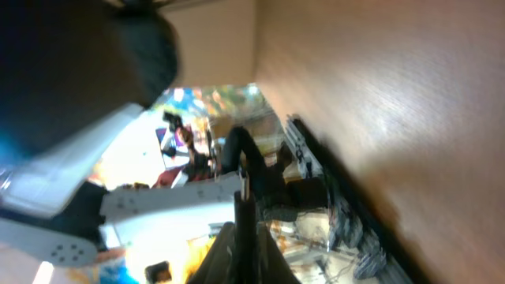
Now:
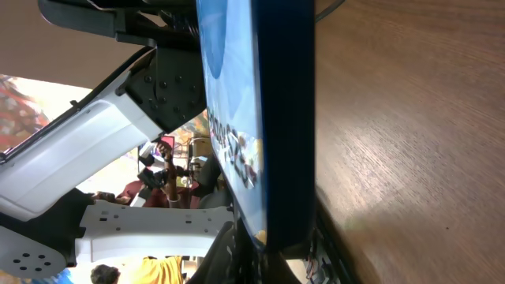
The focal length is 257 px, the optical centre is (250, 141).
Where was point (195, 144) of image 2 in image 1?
[212, 129]
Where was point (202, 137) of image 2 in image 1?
[217, 120]
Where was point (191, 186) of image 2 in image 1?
[215, 169]
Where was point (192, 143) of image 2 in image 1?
[208, 128]
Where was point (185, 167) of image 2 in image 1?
[207, 153]
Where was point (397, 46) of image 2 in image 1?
out of view
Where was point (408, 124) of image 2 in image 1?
[404, 51]
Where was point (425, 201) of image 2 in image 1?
[432, 127]
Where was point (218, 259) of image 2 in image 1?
on the gripper
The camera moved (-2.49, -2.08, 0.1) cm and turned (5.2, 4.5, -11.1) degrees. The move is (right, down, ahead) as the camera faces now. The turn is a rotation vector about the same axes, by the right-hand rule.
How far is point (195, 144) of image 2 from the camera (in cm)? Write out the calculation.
Match in image 1: (212, 129)
Lens distortion: small
Corrected for the turn = (212, 129) rotated by (-5.2, -4.5, 11.1) degrees = (192, 143)
Parallax in x = 192 - 195 = -3 px, too small to triangulate
Depth ≈ 253.7 cm
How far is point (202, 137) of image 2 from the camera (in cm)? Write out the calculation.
Match in image 1: (217, 120)
Lens distortion: small
Corrected for the turn = (217, 120) rotated by (-5.2, -4.5, 11.1) degrees = (199, 135)
Parallax in x = 199 - 202 = -3 px, too small to triangulate
Depth ≈ 270.7 cm
